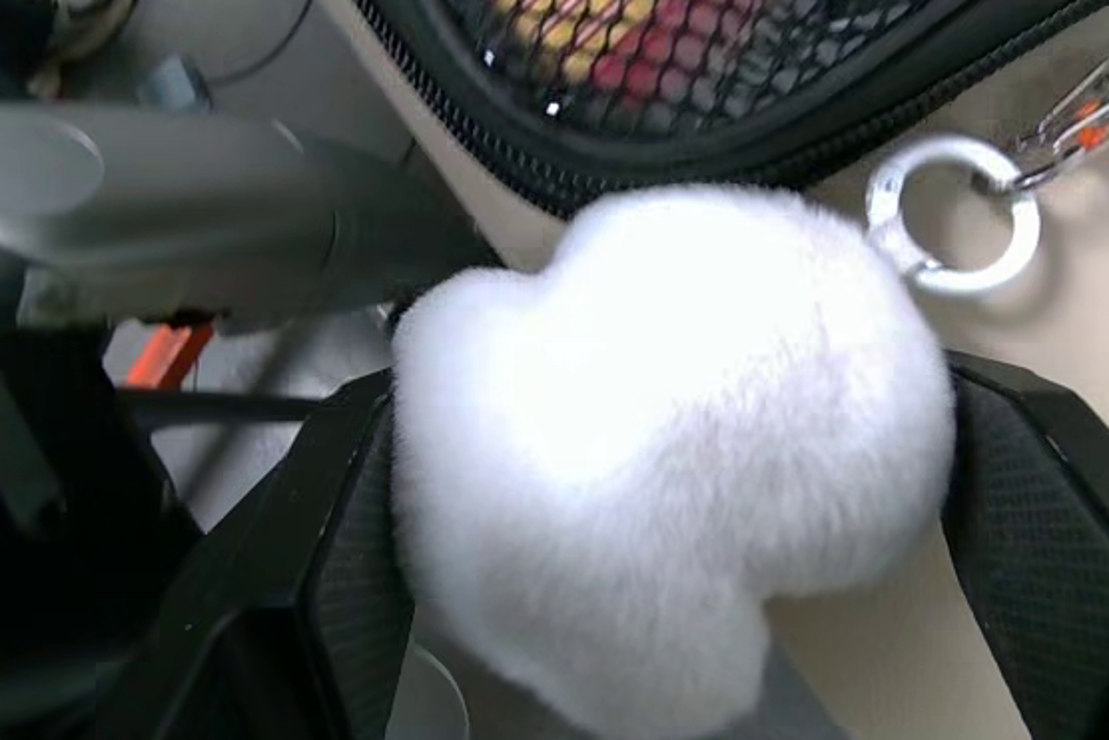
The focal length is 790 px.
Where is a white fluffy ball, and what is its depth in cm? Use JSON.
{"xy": [669, 453], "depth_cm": 7.1}
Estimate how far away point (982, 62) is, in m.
0.102
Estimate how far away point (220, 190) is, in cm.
32.5
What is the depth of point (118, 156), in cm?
29.4
